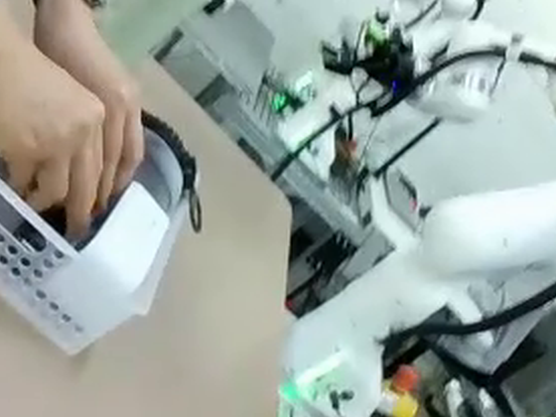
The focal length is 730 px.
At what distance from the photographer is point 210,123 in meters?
1.142

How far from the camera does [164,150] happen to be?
645mm

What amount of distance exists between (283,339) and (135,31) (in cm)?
47.7

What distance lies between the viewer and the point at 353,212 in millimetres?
2168

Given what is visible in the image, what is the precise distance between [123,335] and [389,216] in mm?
1946

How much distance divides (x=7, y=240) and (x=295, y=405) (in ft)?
2.126

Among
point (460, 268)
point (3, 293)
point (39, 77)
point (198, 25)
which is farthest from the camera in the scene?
point (198, 25)

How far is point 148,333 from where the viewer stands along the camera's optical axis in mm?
606

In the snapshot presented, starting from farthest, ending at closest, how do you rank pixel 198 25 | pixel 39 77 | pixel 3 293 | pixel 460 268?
pixel 198 25
pixel 460 268
pixel 3 293
pixel 39 77

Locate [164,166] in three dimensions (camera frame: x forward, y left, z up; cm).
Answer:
(64.6, 10.1, 3.8)

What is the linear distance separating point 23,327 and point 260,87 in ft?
5.855

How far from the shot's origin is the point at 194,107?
3.728 feet

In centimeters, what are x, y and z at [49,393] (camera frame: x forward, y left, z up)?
(46.1, 15.2, -12.3)

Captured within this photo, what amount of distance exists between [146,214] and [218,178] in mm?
424

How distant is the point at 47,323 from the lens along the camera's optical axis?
493 mm

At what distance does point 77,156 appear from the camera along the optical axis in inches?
18.12

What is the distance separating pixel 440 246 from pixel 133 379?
21.19 inches

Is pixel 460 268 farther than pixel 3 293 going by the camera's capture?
Yes

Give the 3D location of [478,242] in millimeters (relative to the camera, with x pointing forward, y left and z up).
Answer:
(942, -265, -45)

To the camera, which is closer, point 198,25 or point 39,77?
point 39,77

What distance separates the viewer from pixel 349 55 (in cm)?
119.2

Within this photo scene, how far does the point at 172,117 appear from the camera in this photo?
3.313 ft
